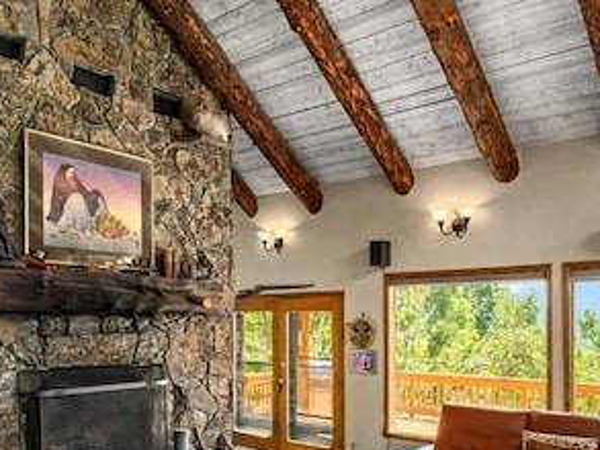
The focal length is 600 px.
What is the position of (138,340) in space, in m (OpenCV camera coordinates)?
(-1.39, 0.99, 4.89)

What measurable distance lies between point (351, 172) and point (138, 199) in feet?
8.64

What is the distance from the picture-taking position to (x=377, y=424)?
6.26 m

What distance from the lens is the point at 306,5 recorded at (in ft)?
15.7

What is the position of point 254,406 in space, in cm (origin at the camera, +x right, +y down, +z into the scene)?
(-60, 235, 744)

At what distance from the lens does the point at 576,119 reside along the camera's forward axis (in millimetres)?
5434

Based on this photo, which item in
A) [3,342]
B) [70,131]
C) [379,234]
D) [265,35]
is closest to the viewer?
[3,342]

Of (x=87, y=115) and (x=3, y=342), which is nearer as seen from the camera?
(x=3, y=342)

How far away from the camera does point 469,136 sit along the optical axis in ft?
19.2

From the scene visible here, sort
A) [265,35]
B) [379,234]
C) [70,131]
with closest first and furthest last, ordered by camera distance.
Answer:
[70,131] → [265,35] → [379,234]

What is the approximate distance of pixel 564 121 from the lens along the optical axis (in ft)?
18.0

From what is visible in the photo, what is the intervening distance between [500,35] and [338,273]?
2.92 metres

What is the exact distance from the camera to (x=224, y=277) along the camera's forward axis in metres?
5.78

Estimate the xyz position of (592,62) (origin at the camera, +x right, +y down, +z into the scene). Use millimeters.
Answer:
(2165, -1179, 4938)

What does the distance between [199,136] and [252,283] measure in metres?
2.55

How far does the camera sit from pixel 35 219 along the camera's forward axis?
4223mm

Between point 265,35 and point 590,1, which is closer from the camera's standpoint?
point 590,1

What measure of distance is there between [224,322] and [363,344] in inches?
66.4

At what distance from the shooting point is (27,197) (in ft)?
13.8

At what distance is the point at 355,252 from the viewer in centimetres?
674

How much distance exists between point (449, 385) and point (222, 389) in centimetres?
250

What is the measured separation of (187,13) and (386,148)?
7.18 ft
